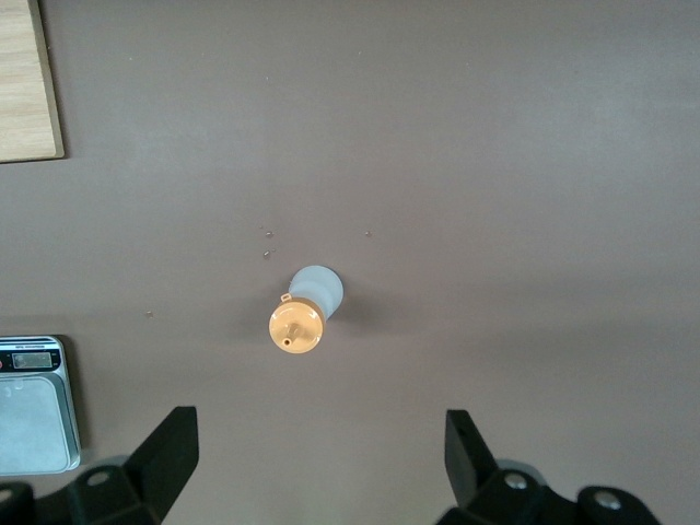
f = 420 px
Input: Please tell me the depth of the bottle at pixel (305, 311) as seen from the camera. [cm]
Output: 41.2 centimetres
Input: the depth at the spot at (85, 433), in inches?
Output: 24.6 inches
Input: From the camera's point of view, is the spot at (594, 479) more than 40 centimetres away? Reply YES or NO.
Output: YES
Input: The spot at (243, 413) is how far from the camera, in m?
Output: 0.606 metres
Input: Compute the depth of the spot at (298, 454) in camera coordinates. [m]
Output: 0.613 metres
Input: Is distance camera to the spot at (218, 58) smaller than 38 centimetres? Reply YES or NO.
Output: NO
